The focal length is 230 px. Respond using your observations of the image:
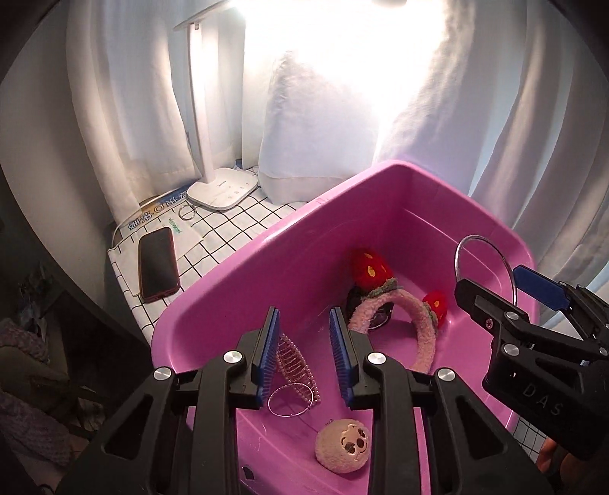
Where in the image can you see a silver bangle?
[483, 259]

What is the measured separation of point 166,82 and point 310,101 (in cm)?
28.2

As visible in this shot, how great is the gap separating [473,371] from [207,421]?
26.7 centimetres

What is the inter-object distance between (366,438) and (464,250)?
0.277 m

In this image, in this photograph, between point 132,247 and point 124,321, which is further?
point 124,321

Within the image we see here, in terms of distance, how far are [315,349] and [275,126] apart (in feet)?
1.145

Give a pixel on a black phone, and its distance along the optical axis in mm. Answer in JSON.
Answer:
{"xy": [158, 263], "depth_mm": 365}

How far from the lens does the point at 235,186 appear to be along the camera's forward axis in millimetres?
495

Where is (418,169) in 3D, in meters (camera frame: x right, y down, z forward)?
(0.153, -0.115, 0.273)

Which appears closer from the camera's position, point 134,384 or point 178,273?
point 178,273

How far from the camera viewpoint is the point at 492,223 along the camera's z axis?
227 millimetres

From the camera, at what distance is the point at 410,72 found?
0.200 metres

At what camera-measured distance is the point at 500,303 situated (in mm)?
84

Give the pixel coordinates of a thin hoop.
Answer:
(291, 399)

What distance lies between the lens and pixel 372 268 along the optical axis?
0.951ft

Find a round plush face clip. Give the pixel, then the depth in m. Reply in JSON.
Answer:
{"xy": [342, 446], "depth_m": 0.176}

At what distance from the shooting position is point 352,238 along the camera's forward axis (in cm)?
29.1

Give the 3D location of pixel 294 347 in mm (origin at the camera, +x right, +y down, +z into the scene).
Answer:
(-12, 100, 242)

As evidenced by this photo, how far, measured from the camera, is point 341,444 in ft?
0.589

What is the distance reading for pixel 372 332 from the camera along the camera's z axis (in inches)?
12.47

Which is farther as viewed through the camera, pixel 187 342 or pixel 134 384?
pixel 134 384

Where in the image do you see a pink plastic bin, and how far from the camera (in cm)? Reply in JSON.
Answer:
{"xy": [266, 263], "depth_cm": 18.1}

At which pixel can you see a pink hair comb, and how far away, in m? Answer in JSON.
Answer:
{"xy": [292, 361], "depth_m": 0.246}
